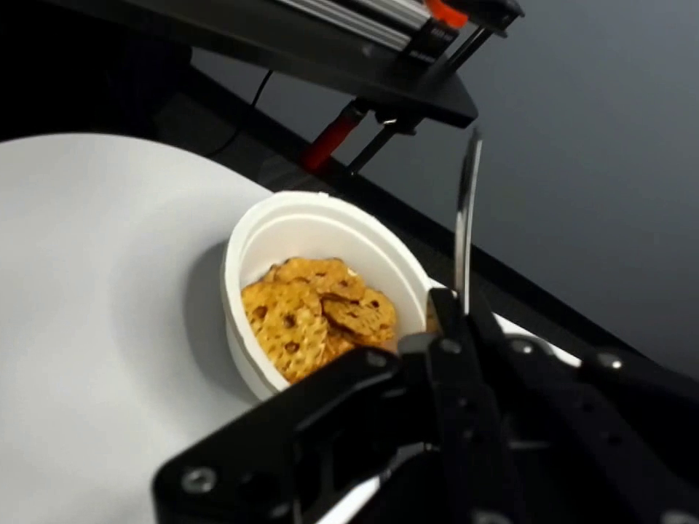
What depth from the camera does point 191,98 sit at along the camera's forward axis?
163.8 cm

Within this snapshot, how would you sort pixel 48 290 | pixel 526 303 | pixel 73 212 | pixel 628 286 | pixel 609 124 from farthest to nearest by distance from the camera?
pixel 526 303 → pixel 628 286 → pixel 609 124 → pixel 73 212 → pixel 48 290

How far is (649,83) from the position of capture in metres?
1.428

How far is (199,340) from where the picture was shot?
303mm

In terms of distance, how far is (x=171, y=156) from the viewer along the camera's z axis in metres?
0.362

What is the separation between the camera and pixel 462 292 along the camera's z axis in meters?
0.162

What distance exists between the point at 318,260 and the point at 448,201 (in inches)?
61.08

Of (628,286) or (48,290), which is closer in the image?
(48,290)

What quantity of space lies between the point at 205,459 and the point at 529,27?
1.564 m

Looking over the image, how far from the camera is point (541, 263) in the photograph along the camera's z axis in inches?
76.03

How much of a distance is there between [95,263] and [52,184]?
0.052m

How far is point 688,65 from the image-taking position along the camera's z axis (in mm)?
1379

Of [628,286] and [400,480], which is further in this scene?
[628,286]

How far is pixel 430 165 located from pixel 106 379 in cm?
158.4

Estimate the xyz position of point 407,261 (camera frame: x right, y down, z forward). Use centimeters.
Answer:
(3.8, 0.0, 35.0)

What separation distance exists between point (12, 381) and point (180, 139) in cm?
138.7

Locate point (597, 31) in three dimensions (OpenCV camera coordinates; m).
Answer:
(0.640, -0.595, 1.377)

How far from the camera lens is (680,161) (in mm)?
1554

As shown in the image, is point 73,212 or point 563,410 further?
point 73,212

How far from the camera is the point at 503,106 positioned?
1575 mm

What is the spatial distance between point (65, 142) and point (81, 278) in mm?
91

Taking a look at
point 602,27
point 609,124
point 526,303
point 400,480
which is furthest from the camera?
point 526,303

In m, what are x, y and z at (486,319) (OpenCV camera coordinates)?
(0.037, 0.016, 0.145)
